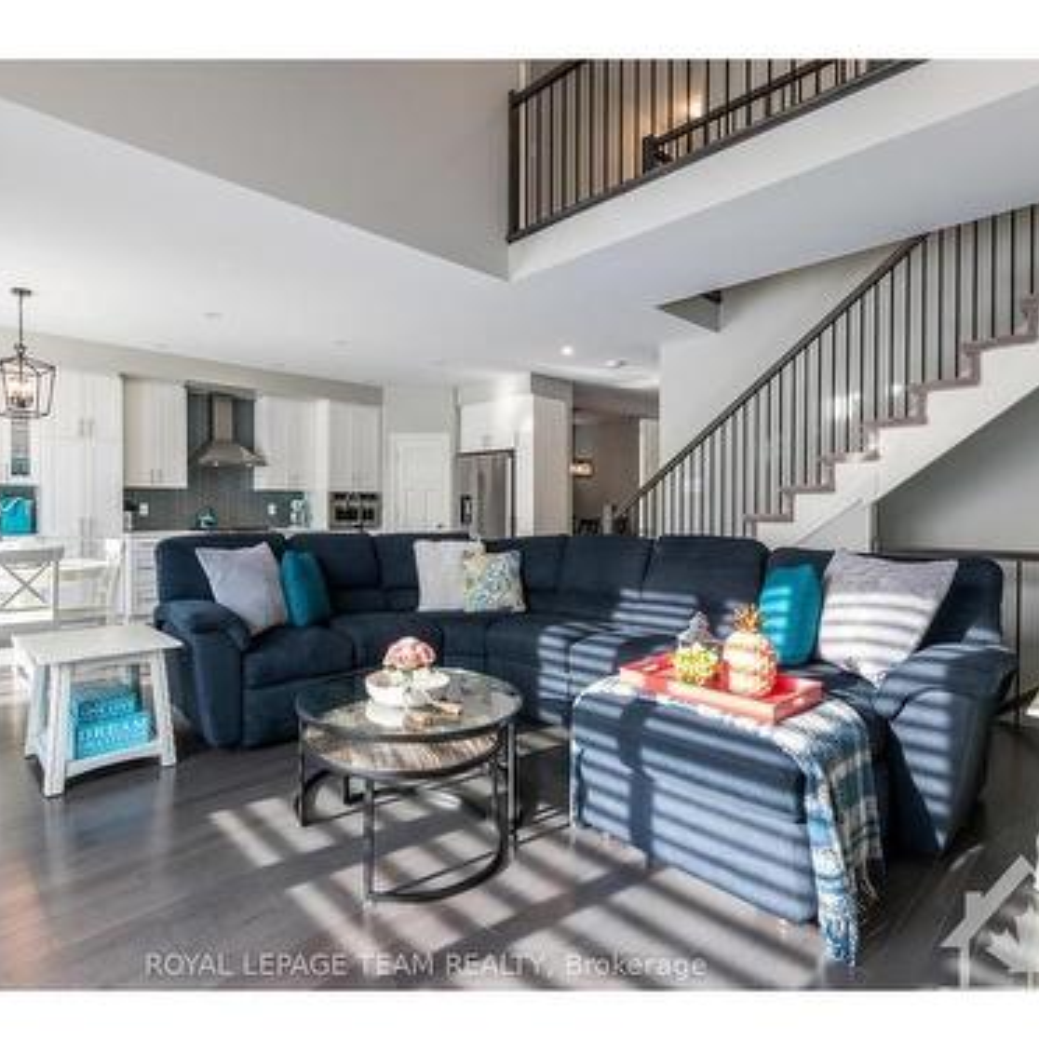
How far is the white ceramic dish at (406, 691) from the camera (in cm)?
234.0
